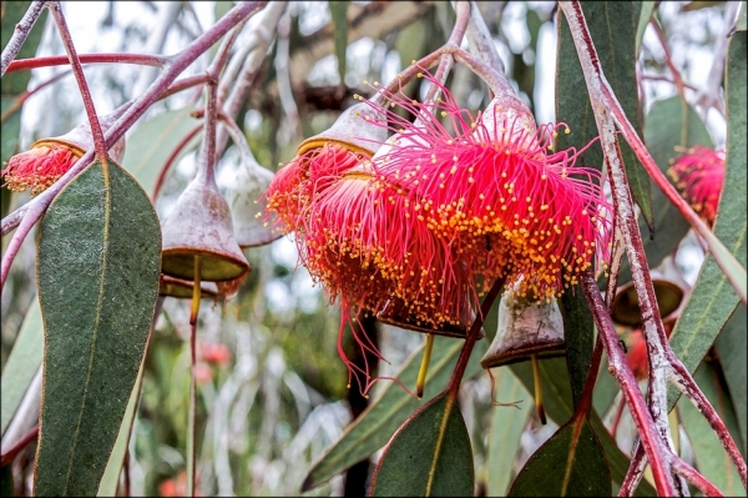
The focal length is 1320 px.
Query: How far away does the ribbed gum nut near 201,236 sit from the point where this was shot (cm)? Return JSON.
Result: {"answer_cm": 35.3}
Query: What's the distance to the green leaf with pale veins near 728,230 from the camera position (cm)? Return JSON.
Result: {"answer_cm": 33.7}
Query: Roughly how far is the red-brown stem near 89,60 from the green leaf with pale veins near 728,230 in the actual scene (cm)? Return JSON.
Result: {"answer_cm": 17.4}
